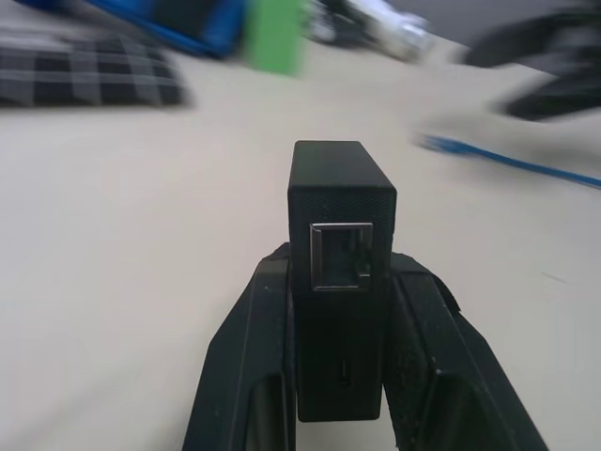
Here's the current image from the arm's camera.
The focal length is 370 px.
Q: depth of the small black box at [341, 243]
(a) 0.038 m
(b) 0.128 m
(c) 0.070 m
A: (c) 0.070 m
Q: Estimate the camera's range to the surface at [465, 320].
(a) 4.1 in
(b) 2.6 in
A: (b) 2.6 in
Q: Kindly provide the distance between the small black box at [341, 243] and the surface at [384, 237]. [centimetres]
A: 0.8 cm
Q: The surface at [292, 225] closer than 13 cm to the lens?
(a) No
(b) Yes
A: (b) Yes
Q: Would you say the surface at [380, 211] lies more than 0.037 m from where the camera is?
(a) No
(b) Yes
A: (b) Yes
